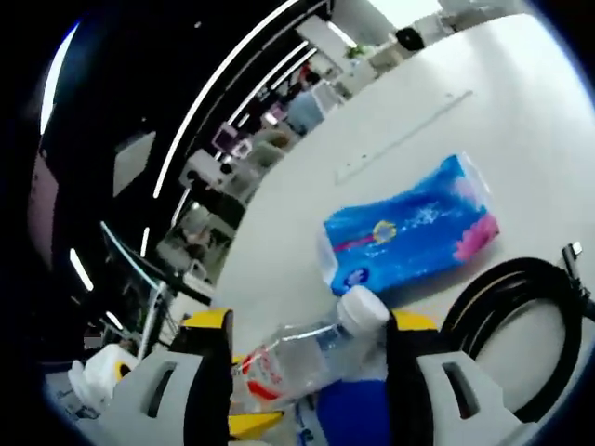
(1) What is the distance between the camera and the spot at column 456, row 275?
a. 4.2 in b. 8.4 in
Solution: a
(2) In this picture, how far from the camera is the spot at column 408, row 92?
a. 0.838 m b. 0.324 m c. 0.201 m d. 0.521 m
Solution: b
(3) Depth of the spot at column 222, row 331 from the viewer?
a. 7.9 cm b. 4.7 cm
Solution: a
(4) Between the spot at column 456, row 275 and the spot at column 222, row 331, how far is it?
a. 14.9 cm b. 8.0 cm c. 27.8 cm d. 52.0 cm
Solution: a
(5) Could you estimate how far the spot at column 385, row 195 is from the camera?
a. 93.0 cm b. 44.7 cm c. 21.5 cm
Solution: c
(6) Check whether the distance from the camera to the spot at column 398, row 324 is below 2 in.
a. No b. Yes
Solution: a
